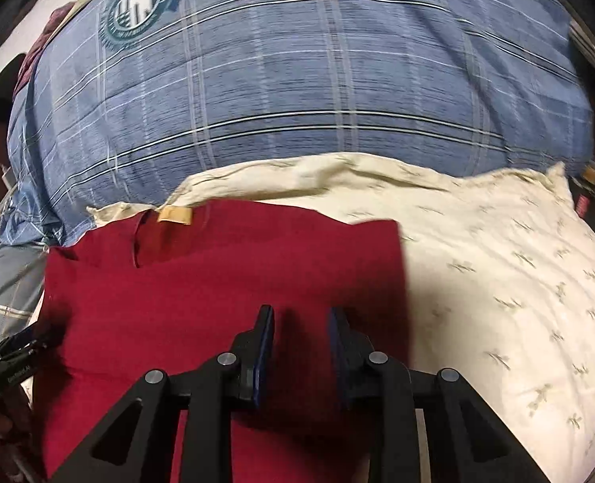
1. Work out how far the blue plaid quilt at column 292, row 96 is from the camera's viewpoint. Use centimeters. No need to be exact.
22 centimeters
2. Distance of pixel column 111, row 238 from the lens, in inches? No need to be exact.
9 inches
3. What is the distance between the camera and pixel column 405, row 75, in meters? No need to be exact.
0.19 meters
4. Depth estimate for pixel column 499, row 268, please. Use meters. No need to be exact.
0.14 meters
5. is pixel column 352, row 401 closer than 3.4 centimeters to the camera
No
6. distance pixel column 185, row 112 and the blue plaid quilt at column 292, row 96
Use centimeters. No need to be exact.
12 centimeters
